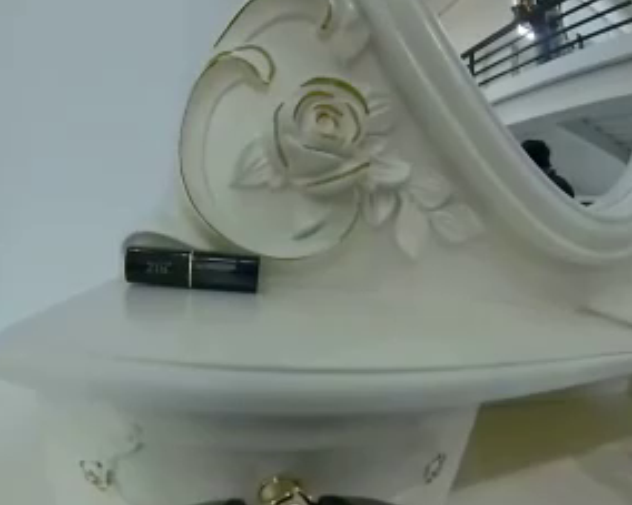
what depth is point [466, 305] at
247 mm.
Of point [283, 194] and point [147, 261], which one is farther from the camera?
Point [283, 194].
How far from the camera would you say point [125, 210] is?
188 mm.
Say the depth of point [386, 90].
217 mm.
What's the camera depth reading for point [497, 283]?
254 mm.
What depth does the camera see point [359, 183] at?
212 mm.
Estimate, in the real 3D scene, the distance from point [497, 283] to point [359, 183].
139 mm.
